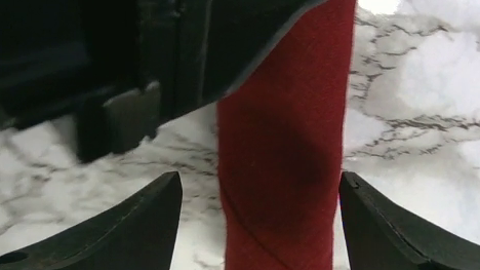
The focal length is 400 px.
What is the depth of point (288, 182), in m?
0.17
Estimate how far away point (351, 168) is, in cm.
21.2
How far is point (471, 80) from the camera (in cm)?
20.3
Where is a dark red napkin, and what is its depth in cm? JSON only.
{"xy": [280, 124], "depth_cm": 15.6}
